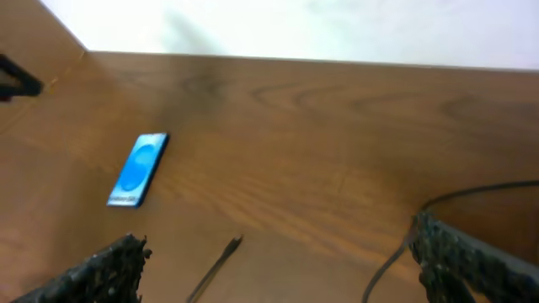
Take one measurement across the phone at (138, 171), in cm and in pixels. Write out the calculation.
Actual size ≈ 15.3 cm
Endpoints: (122, 205), (157, 133)
Apparent size = √((157 - 122)² + (205 - 133)²) = 80 px
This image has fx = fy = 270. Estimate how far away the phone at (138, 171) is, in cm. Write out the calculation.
Depth = focal length · actual size / apparent size = 270 · 15.3 / 80 = 51.6 cm
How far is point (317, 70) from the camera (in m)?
0.536
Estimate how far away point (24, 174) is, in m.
0.621
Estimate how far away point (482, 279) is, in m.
0.063
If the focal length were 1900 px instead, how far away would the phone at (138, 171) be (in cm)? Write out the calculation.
Depth = focal length · actual size / apparent size = 1900 · 15.3 / 80 = 363.4 cm
